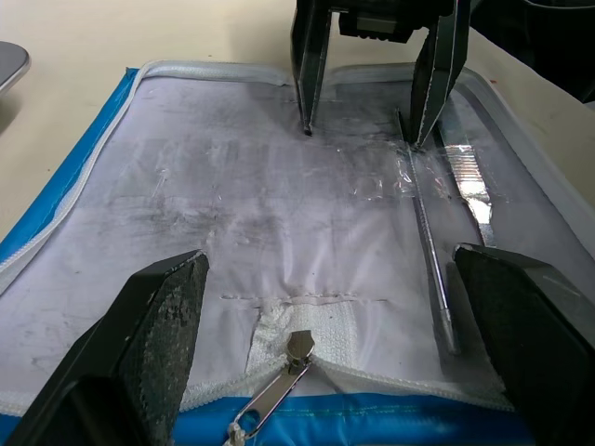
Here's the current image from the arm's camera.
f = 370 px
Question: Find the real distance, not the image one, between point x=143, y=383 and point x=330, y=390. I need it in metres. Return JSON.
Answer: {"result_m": 0.040}

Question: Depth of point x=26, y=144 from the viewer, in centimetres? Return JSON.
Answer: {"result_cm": 16.6}

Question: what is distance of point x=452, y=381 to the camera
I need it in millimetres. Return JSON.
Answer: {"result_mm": 80}

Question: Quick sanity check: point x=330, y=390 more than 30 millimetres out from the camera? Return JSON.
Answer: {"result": true}

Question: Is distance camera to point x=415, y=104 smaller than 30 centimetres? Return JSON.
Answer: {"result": true}

